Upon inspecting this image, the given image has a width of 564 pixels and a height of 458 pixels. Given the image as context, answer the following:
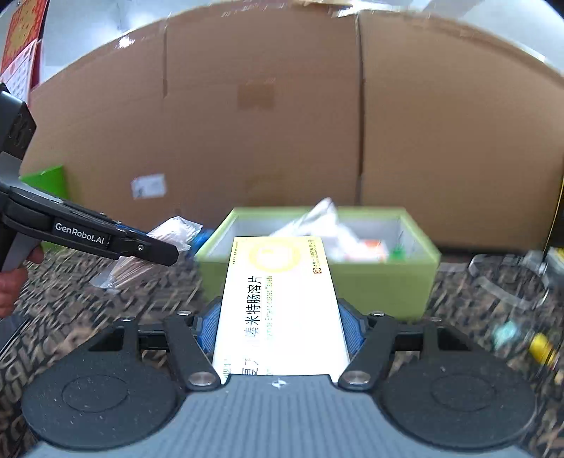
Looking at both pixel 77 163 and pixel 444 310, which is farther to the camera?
pixel 77 163

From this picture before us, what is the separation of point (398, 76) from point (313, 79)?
14.3 cm

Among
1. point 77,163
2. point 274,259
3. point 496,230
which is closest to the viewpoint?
point 274,259

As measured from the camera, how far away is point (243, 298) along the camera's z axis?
0.401ft

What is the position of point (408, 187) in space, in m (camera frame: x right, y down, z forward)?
(0.225, -0.088, 0.406)

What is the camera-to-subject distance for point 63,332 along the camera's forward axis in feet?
0.85

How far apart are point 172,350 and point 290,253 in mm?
93

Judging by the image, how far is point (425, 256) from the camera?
0.28 meters

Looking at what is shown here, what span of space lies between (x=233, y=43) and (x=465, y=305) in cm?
54.8

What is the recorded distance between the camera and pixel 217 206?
0.47 m

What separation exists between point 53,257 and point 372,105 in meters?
0.75

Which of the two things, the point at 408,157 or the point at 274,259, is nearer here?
the point at 274,259

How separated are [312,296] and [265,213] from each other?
12.27 inches

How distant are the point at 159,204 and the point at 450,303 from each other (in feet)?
1.76

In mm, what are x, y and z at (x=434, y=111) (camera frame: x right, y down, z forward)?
(262, -213, 346)

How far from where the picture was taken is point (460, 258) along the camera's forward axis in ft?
1.37

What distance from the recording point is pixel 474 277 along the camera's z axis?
0.36 meters

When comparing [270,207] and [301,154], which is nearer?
[301,154]

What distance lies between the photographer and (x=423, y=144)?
37.2 centimetres

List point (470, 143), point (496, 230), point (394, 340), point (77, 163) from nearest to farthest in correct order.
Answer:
point (394, 340)
point (470, 143)
point (496, 230)
point (77, 163)

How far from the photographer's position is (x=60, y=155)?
471 mm

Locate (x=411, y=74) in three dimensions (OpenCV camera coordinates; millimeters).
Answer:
(221, -271, 329)

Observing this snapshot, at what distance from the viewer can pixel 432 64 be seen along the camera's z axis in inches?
12.31
